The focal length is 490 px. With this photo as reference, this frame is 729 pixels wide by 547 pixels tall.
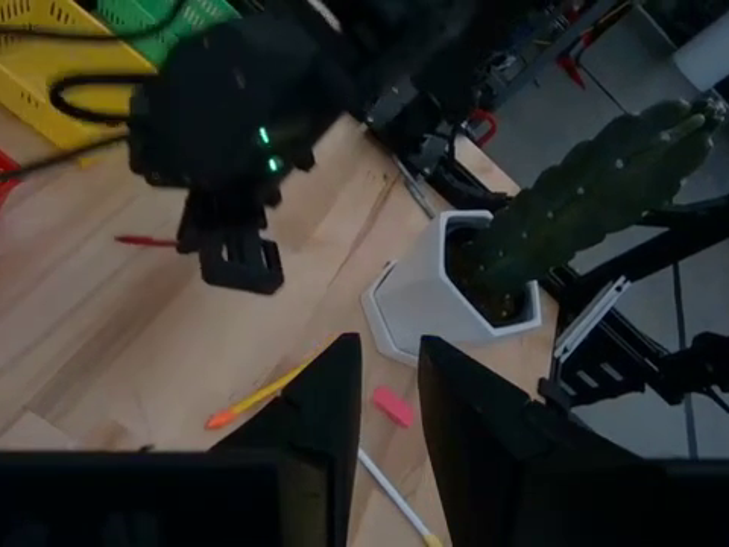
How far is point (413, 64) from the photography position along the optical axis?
27.0 cm

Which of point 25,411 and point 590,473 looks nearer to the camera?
point 590,473

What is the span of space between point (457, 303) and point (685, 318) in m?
3.389

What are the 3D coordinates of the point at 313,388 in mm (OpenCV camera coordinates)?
(-8, 18, 78)

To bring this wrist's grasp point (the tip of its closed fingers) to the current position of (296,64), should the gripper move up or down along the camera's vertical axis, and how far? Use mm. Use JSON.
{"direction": "up", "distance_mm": 116}

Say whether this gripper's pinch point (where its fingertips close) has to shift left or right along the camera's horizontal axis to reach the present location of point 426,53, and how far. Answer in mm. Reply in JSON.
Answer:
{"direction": "right", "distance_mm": 26}

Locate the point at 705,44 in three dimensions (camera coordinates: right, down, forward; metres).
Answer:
(3.296, -2.212, 4.811)

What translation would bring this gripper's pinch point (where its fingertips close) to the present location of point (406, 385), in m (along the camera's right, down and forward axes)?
(0.038, 0.102, 0.430)

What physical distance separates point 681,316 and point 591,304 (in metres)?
2.943

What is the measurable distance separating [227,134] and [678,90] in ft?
20.178

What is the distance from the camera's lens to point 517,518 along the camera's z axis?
6.1 centimetres

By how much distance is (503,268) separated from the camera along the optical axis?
1.465 ft

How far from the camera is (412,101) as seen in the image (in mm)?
697

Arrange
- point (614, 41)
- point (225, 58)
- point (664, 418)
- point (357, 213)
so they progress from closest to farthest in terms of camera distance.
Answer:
point (225, 58), point (357, 213), point (664, 418), point (614, 41)

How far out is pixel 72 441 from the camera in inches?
13.41

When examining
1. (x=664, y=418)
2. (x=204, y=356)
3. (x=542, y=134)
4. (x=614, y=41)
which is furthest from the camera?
(x=614, y=41)

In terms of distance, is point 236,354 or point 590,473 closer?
point 590,473

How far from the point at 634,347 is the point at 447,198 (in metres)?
0.447

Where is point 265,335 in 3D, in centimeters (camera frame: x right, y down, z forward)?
(-9.6, 5.9, 46.9)

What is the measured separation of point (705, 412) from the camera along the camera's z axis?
9.350 ft

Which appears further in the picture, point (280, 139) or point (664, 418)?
point (664, 418)

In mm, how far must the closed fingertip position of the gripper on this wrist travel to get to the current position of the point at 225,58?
181

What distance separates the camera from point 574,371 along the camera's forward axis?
0.865m

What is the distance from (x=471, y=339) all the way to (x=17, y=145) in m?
0.437

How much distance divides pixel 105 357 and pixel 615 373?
2.661 ft

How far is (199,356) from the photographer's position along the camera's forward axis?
42.3 cm

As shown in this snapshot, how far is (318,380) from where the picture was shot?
0.266ft
